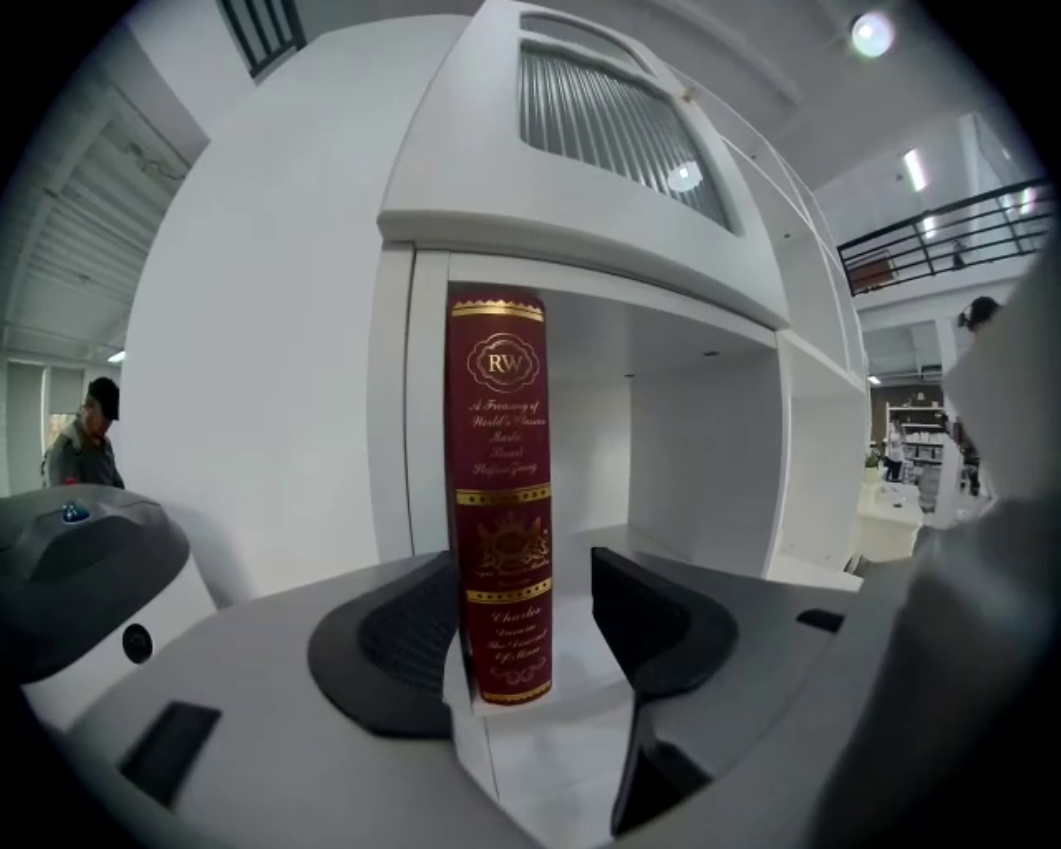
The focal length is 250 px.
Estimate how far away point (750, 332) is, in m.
0.148
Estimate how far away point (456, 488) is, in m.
0.098
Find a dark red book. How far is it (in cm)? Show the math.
Pixel: (494, 340)
Endpoints: (454, 499), (550, 497)
Apparent span = sqrt((550 - 454)^2 + (499 - 497)^2) = 96 px
Physical span: about 4.1 cm
Distance from the camera = focal length * physical span / apparent span = 250 * 4.1 / 96 = 10.7 cm
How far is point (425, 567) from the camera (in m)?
0.076
